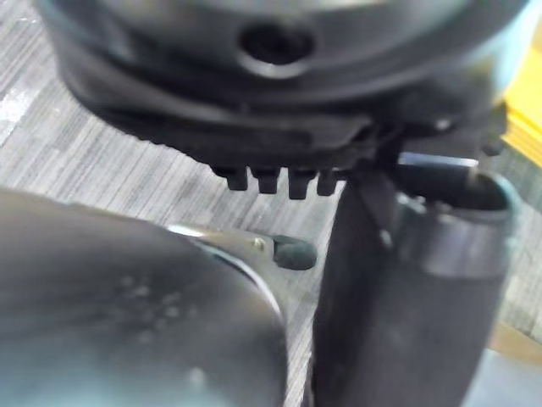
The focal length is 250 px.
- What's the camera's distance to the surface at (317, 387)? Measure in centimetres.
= 7.3
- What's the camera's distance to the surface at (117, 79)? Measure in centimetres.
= 4.6
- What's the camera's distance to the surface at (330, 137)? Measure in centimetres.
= 5.4
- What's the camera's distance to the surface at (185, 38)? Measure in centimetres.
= 4.1
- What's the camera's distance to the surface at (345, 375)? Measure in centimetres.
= 6.1
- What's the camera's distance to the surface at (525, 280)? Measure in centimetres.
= 65.0
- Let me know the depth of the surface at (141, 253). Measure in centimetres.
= 9.4
